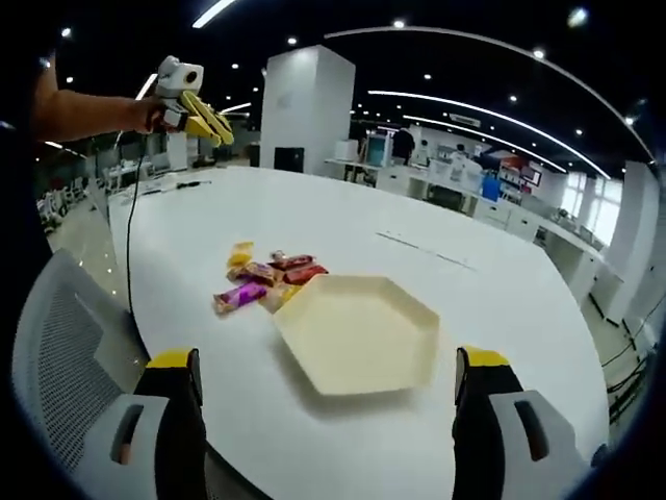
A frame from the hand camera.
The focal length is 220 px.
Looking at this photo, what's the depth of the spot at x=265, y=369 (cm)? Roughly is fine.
22 centimeters
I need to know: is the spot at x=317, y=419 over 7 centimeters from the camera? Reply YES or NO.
YES
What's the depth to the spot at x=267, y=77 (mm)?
2534 millimeters
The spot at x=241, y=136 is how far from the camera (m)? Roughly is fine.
5.05 meters
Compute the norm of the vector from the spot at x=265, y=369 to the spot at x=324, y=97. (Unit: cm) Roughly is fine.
324 centimeters
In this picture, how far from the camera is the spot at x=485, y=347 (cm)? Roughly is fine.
25 centimeters
